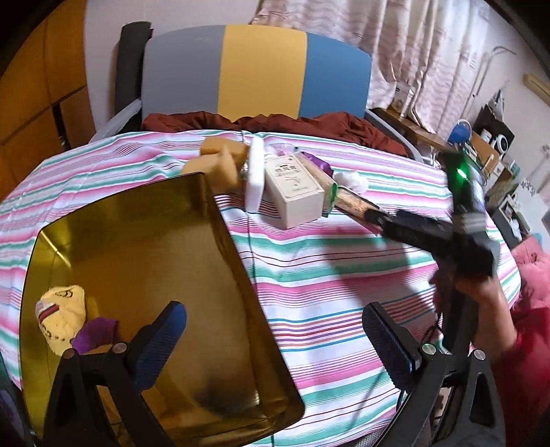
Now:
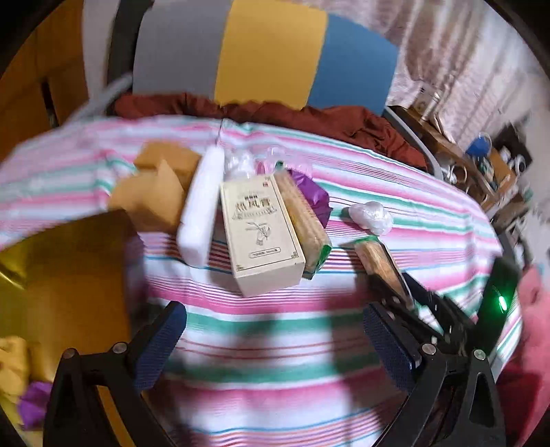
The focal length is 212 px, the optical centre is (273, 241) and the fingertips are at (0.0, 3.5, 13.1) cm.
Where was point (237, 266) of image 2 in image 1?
[285, 196]
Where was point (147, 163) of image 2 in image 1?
[211, 149]
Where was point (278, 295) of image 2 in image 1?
[308, 225]
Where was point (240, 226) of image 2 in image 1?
[281, 179]
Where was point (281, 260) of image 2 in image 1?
[310, 191]
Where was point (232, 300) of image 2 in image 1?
[279, 231]
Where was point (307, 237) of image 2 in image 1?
[321, 182]
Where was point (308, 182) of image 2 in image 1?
[315, 159]
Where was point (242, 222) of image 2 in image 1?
[282, 177]
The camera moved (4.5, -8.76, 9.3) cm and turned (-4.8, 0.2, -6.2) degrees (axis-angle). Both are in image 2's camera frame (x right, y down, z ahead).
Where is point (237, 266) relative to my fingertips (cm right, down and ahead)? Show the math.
In image 1: (285, 196)
Lens distortion: small
With the camera's turn undone = (285, 196) rotated by (4.8, -0.2, 6.2) degrees = (290, 179)
Disparity in y = 179 - 266 = -87 px
Pixels from centre = 179 - 241 = -62 px
Depth = (focal length * move down - pixels from centre * move ahead) / disparity = (212 * (-8.76) - (-62) * 9.3) / (-87) = (-1857.12 - (-576.6)) / (-87) = -1280.52 / (-87) = 14.7 cm
Right of the camera = (x - centre x) * depth / focal length = (237 - 273) * 14.7 / 212 = -2.5 cm
Down from the camera = (y - centre y) * depth / focal length = (266 - 241) * 14.7 / 212 = 1.7 cm
Offset = (right, down, depth) - fingertips = (-2.5, 1.7, 14.7) - (0.0, 3.5, 13.1) = (-2.5, -1.8, 1.6) cm
Is that point where the fingertips would close? no
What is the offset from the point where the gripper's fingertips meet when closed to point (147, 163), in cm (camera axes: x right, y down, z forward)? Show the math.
In image 1: (211, 149)
Lens distortion: too large to triangulate
Estimated depth ≈ 16.3 cm
Right of the camera ≈ -11.7 cm
Down from the camera ≈ -7.2 cm
Offset = (right, down, depth) - fingertips = (-11.7, -7.2, 16.3) - (0.0, 3.5, 13.1) = (-11.7, -10.7, 3.2) cm
Is that point where the fingertips would close? no
